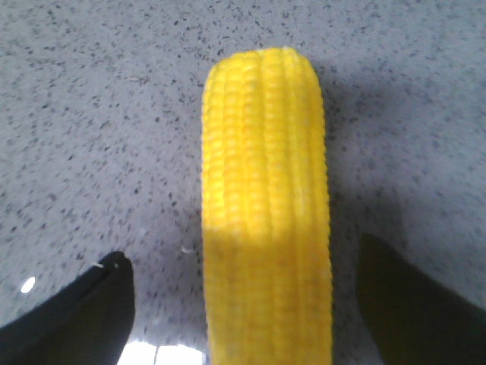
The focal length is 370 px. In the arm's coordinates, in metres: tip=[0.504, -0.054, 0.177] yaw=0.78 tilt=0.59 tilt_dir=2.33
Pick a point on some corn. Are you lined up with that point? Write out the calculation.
Corn: pixel (266, 206)
Going straight down, the gripper lands at: (249, 275)
Offset right in the image ≈ 0.007 m
Offset up in the image ≈ 0.023 m
Image right, in the arm's axes = (cos(yaw), sin(yaw)) = (cos(0.78), sin(0.78)) = (0.711, 0.703)
Image up, in the arm's axes = (-sin(yaw), cos(yaw)) = (-0.703, 0.711)
Move = offset right × image right + offset up × image up = 0.007 × (0.711, 0.703) + 0.023 × (-0.703, 0.711) = (-0.011, 0.021) m
Goal = tip + move = (0.504, -0.054) + (-0.011, 0.021) = (0.493, -0.033) m
Length of the move = √((-0.011)² + 0.021²) = 0.024 m
Lined up (within 0.02 m)? 0.024 ≥ 0.02, so no
